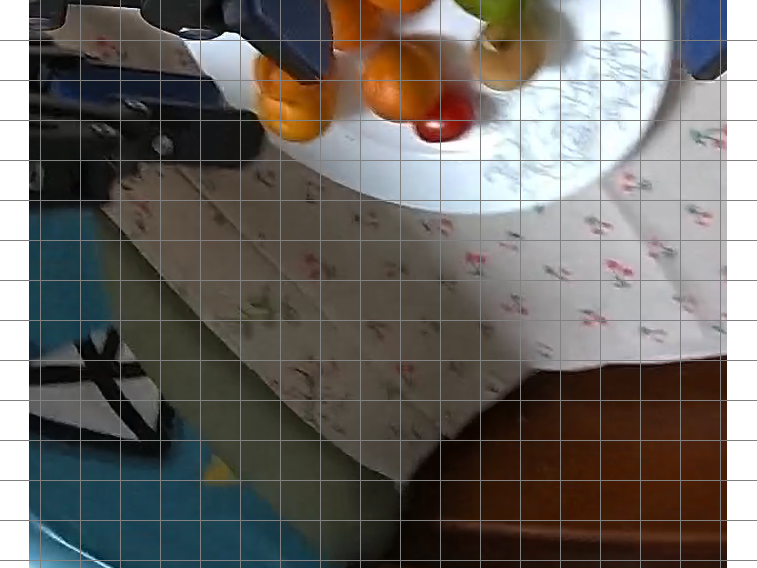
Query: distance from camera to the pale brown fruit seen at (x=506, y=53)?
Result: 23.7 cm
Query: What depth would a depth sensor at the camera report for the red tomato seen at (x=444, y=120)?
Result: 28.2 cm
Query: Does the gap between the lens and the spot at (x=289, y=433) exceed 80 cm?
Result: No
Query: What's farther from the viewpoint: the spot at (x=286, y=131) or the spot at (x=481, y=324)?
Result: The spot at (x=481, y=324)
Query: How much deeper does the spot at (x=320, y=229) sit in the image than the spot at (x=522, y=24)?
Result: 15.4 cm
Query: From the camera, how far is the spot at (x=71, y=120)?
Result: 17.1 cm
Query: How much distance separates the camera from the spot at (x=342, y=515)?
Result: 41.7 cm
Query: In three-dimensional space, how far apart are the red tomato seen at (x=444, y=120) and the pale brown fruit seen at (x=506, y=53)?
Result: 5.0 cm
